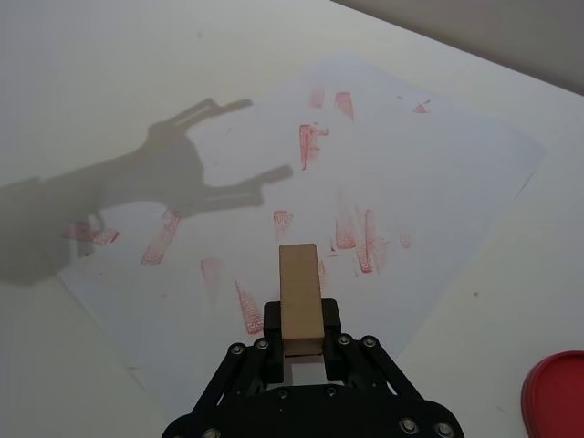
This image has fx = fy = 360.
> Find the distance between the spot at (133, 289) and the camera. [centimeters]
21.4
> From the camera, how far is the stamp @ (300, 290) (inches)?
6.3
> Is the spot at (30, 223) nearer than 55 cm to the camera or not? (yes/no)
Yes.
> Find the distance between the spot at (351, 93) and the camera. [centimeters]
29.4
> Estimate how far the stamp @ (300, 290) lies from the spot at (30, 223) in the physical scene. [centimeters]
20.2
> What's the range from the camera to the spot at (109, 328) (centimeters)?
20.2
